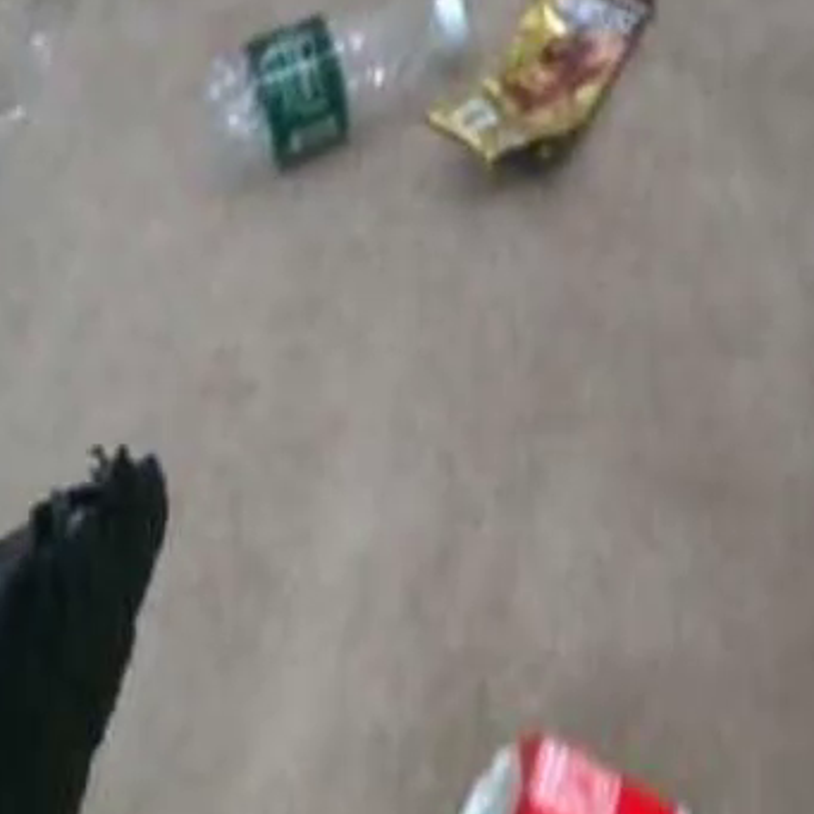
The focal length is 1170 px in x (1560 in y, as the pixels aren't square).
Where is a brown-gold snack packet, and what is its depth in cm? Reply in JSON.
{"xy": [588, 15], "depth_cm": 81.9}
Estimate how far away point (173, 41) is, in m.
0.889
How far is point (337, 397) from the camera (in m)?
0.677
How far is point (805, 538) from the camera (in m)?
0.588
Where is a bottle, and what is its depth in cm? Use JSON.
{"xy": [309, 79], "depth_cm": 75.4}
